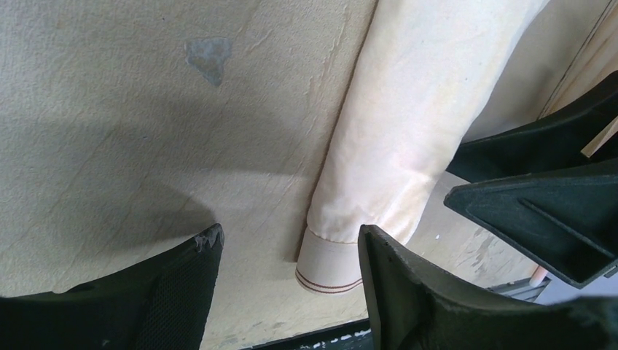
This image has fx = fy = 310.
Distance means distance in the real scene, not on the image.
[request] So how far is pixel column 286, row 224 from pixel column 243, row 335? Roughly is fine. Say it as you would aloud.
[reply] Nine centimetres
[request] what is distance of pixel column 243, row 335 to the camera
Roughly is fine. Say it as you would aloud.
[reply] Twenty-one centimetres
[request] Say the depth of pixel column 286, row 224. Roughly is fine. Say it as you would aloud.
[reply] Eighteen centimetres
